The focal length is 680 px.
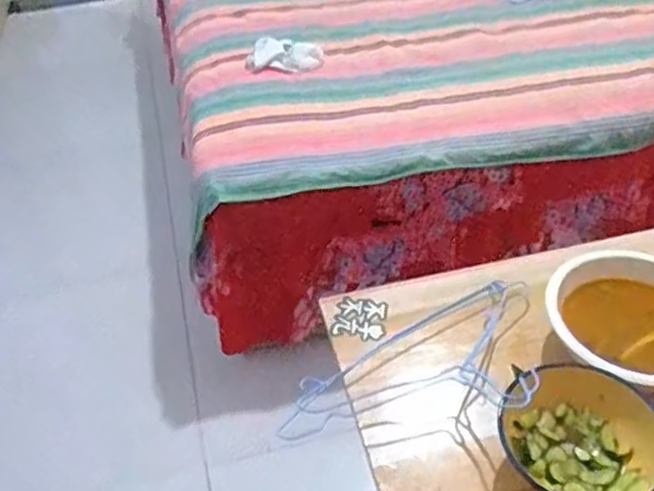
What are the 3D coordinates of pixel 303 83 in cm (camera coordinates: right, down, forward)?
(-5.1, -35.6, 148.7)

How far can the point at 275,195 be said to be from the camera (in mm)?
1288

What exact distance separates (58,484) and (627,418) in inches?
45.16

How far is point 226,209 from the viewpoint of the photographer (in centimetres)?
129.6

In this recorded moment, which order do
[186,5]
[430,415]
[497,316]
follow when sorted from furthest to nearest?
1. [186,5]
2. [497,316]
3. [430,415]

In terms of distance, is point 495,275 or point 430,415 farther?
point 495,275

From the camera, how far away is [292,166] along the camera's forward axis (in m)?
1.27

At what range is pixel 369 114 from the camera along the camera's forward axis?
1414 millimetres

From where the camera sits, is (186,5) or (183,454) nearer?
(183,454)

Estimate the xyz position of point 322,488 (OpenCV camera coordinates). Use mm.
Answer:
(-8, 467, 1302)

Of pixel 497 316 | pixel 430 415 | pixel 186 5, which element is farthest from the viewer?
pixel 186 5

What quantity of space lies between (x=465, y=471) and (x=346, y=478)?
0.55 metres

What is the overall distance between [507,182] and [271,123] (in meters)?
0.50

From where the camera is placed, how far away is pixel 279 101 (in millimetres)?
1463

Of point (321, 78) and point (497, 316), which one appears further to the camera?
point (321, 78)

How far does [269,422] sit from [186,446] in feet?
0.64

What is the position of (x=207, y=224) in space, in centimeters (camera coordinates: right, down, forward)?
(-23.0, -4.0, 130.3)

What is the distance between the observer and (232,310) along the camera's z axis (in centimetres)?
140.3

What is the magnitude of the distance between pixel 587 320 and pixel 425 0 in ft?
3.96

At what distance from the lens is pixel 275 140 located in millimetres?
1383

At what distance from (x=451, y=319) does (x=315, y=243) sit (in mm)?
474

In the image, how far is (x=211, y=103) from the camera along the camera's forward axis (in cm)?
146.8

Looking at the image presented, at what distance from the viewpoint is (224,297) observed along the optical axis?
4.561 ft
